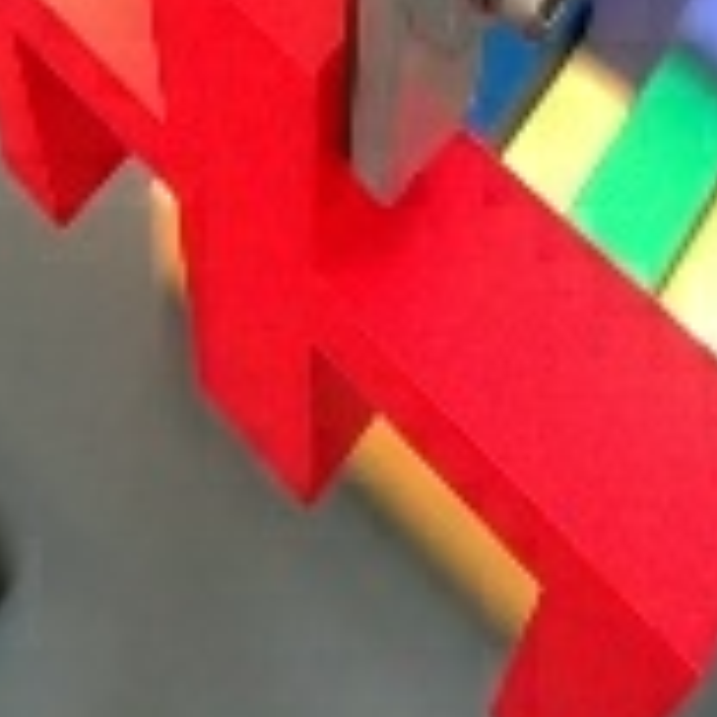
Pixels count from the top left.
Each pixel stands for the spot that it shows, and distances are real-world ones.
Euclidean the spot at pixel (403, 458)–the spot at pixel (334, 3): 28.4 cm.
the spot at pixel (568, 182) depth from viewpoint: 43.2 cm.
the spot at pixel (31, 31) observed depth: 18.2 cm.
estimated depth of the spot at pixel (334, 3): 13.2 cm.
